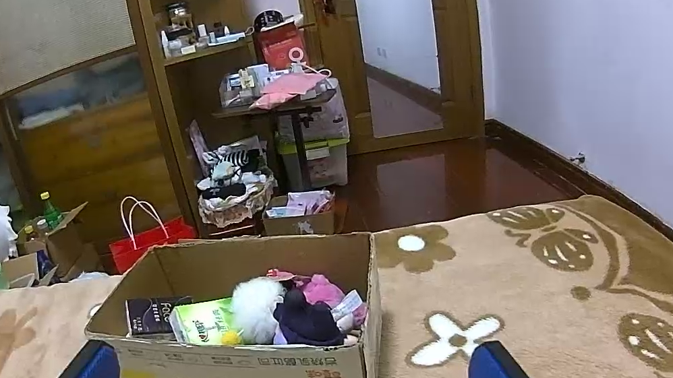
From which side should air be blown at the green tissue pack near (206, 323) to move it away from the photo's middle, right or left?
right
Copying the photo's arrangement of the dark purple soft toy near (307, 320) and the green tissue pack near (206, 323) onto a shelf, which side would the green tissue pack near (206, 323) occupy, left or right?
left
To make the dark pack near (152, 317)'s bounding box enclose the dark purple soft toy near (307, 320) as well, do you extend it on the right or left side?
right
